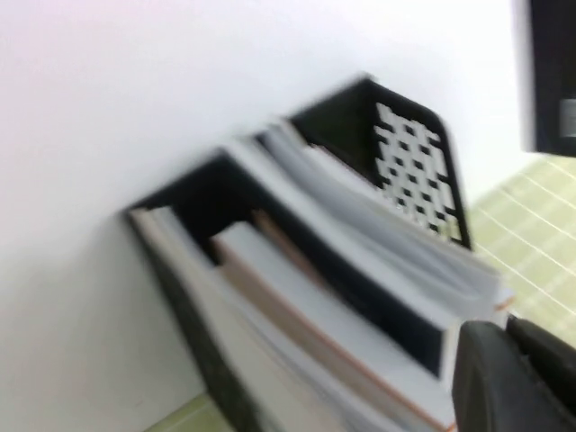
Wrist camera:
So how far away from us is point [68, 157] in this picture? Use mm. About 358 mm.
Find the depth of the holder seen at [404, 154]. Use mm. About 505 mm.
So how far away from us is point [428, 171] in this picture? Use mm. About 491 mm.
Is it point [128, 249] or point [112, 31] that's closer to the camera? Point [112, 31].
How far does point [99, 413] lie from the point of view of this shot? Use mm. About 541 mm.
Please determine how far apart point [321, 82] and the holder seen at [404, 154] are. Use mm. About 107 mm.
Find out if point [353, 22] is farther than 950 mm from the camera No.
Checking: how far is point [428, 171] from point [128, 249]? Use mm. About 268 mm.
